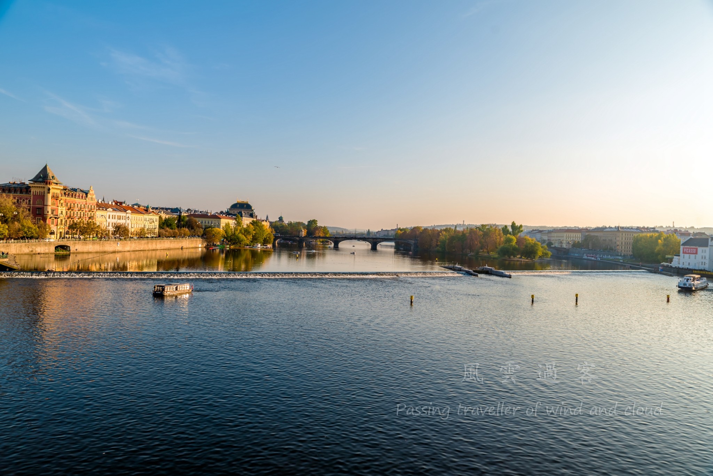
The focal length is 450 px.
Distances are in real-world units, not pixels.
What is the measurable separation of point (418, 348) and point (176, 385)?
70.4 ft

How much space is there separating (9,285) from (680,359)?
3379 inches

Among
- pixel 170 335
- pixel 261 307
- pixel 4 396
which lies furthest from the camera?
pixel 261 307

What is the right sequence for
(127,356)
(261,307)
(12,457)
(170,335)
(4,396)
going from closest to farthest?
(12,457) → (4,396) → (127,356) → (170,335) → (261,307)

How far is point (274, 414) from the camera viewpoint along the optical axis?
27.0 meters

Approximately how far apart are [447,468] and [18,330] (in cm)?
4110

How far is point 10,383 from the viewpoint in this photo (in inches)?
1167

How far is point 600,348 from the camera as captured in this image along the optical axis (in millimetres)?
45844

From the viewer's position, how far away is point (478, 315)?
197 feet

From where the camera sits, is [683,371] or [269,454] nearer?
[269,454]

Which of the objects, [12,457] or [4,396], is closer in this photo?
[12,457]

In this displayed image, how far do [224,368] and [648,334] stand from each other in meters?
47.9

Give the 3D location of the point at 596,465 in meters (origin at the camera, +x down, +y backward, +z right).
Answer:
(11.59, -23.22, 12.28)

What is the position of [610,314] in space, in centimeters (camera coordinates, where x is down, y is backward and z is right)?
(1110, -6588, 3675)

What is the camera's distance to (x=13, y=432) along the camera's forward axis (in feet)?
77.3

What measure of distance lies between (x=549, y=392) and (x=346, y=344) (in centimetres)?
1779

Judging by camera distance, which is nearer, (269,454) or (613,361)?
(269,454)

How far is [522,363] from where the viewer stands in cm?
3894

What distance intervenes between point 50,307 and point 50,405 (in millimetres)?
31652

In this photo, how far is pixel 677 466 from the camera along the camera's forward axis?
23.6 m

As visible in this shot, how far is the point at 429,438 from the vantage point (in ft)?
82.4

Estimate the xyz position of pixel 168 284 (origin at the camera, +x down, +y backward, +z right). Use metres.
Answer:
(7.73, -75.88, -31.35)

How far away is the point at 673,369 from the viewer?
129ft
